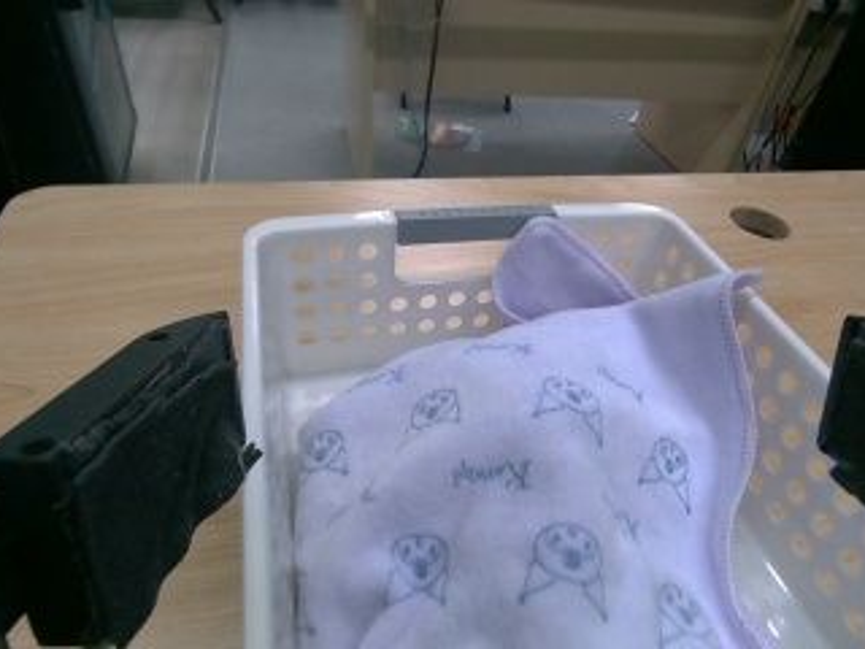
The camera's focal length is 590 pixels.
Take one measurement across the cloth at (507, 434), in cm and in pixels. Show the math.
True size ≈ 18.2 cm
Opposite edges: (301, 434), (752, 434)
Size in the image = 752 - 301 = 451 px
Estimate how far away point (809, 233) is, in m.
0.481
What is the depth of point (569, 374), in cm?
22.0
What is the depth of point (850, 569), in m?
0.213
